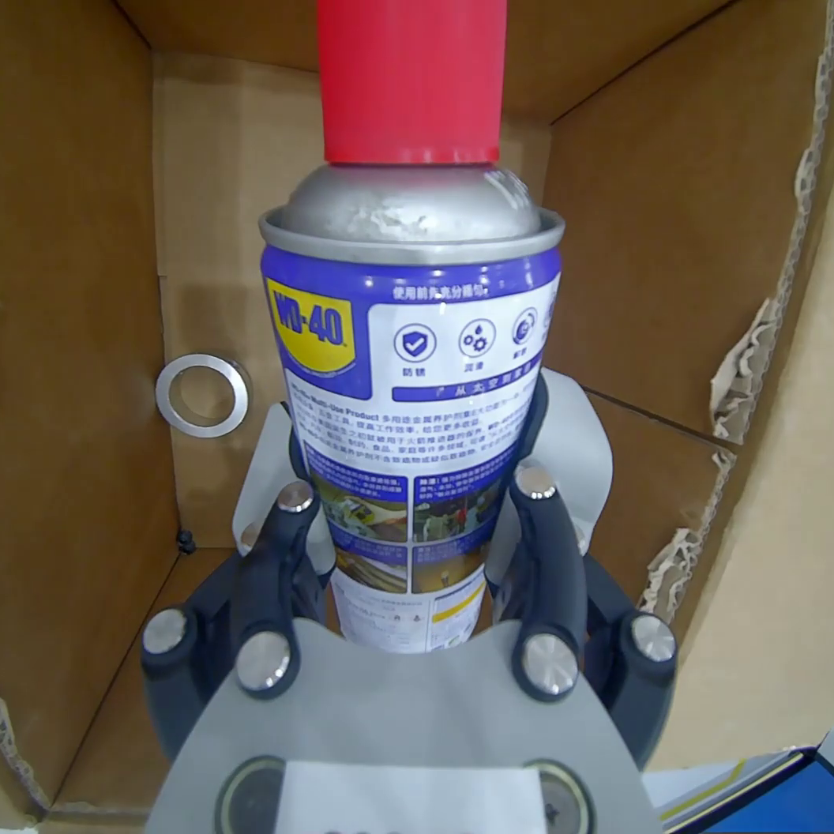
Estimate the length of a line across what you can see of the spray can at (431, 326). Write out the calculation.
Actual size ≈ 5.6 cm
Edge pixels: (272, 326), (549, 326)
Apparent size = 549 - 272 = 277 px
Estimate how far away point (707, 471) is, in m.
0.122
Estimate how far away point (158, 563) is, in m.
0.215
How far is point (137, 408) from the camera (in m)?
0.192
